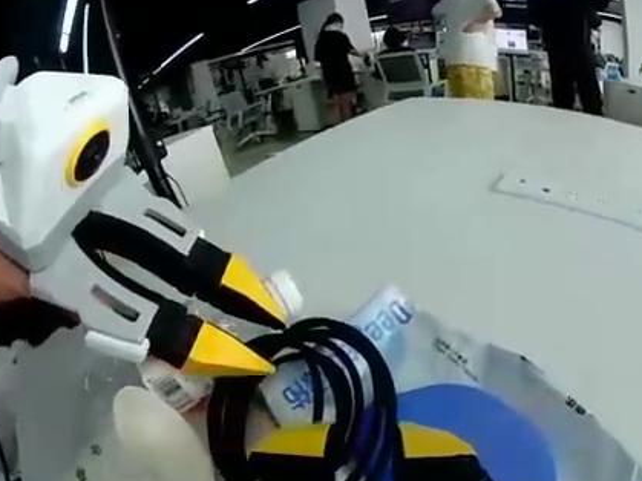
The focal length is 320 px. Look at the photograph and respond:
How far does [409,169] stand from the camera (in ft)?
1.386

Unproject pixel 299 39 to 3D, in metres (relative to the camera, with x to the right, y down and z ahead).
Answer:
(-0.482, -3.629, 4.991)

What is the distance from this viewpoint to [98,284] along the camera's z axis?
12.0 centimetres

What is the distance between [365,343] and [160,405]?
12.0cm

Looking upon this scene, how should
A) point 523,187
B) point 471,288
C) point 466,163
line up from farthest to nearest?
point 466,163 > point 523,187 > point 471,288

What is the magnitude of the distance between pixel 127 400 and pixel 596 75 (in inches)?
112.83

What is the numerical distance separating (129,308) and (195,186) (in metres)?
1.854

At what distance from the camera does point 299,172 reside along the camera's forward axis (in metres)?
0.522

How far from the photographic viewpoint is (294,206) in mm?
409

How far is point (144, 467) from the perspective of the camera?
95 mm

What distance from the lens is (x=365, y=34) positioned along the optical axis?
175.99 inches

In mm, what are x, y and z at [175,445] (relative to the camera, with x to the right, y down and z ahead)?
(-78, 99, 128)

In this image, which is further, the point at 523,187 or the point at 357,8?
the point at 357,8

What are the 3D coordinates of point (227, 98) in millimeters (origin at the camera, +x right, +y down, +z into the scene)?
(-1473, -2208, 4530)

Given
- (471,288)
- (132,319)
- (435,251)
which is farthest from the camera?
(435,251)

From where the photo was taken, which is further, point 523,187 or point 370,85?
point 370,85

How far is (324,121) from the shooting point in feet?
13.137

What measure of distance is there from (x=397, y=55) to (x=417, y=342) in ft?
9.580

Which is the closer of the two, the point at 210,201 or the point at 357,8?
the point at 210,201

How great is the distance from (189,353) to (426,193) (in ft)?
0.986

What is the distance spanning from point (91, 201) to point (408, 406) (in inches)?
7.34

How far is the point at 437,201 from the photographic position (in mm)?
331

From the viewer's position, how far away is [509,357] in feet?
0.460
